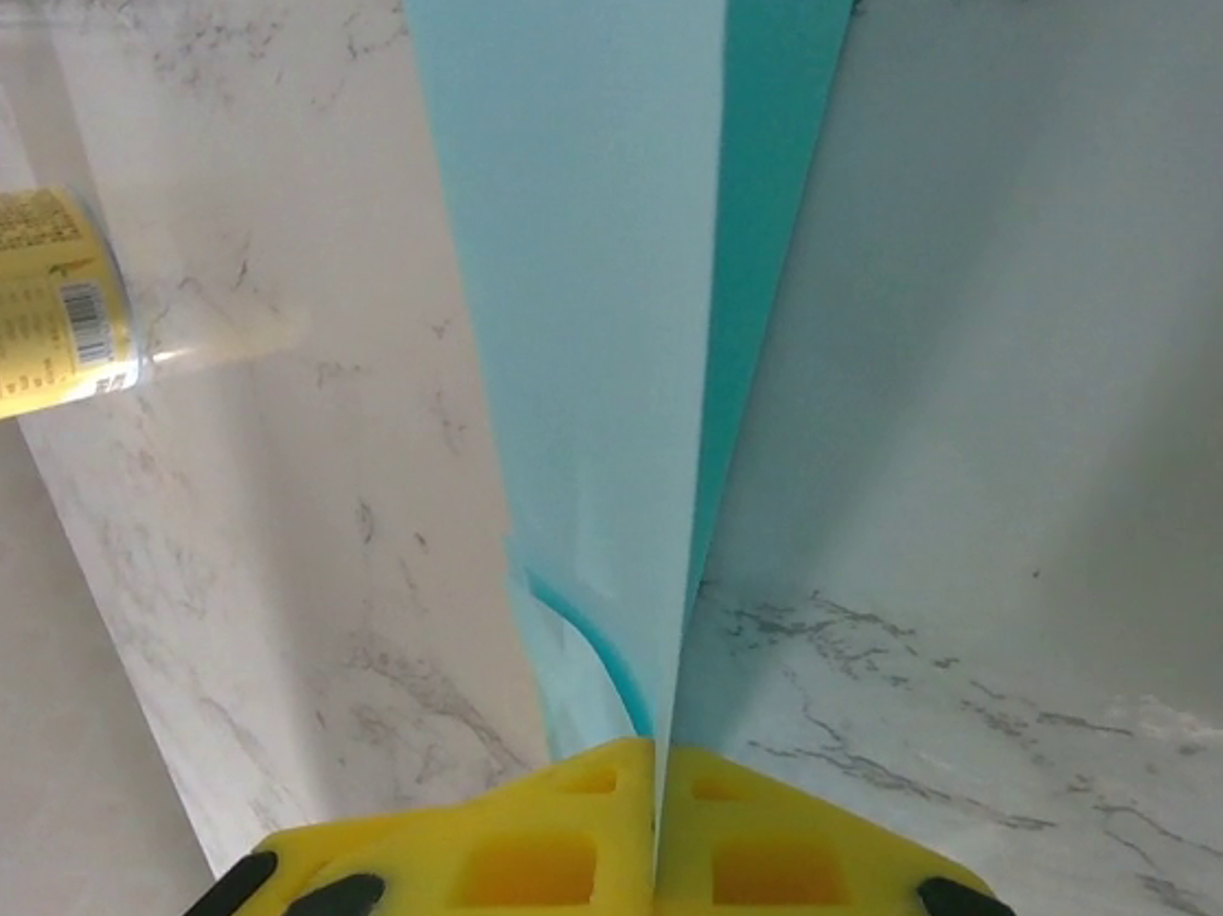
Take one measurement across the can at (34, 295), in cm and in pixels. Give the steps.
True size ≈ 7.2 cm
Opposite edges: (22, 192), (48, 405)
Apparent size = √((48 - 22)² + (405 - 192)²) = 215 px
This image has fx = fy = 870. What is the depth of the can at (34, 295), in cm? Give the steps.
Distance from the camera = focal length · true size / apparent size = 870 · 7.2 / 215 = 29.1 cm
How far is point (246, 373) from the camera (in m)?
0.239
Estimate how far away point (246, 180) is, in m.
0.199
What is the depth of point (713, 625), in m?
0.134
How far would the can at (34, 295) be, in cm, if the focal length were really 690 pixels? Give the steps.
Distance from the camera = focal length · true size / apparent size = 690 · 7.2 / 215 = 23.1 cm
